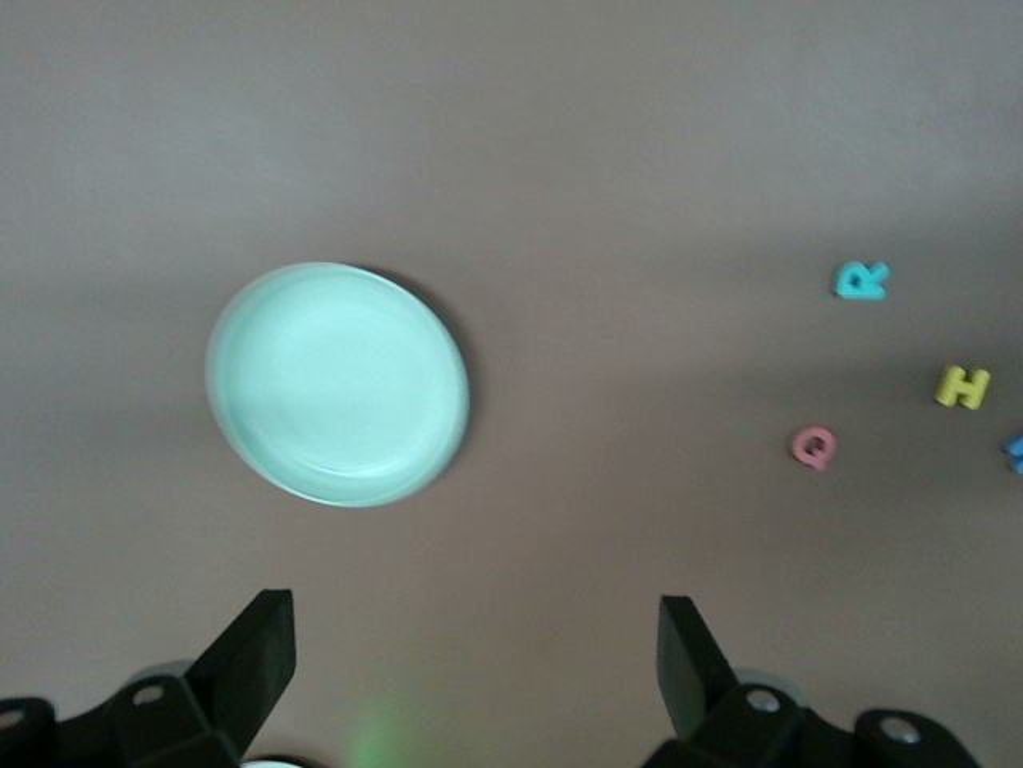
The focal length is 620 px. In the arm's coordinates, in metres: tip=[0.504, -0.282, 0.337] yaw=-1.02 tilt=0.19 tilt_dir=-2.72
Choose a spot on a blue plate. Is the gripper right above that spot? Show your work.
Blue plate: at (339, 388)
Where the gripper would land: (513, 351)
Offset right in the picture ≈ -0.143 m
Offset up in the picture ≈ -0.027 m
Picture right, in the arm's axes = (cos(yaw), sin(yaw)) = (cos(-1.02), sin(-1.02)) = (0.523, -0.852)
Picture up, in the arm's axes = (-sin(yaw), cos(yaw)) = (0.852, 0.523)
Move = offset right × picture right + offset up × picture up = -0.143 × (0.523, -0.852) + (-0.027) × (0.852, 0.523) = (-0.098, 0.108) m
Goal = tip + move = (0.504, -0.282) + (-0.098, 0.108) = (0.406, -0.174) m
Length of the move = √((-0.098)² + 0.108²) = 0.146 m
Lined up (within 0.02 m)? 0.146 ≥ 0.02, so no
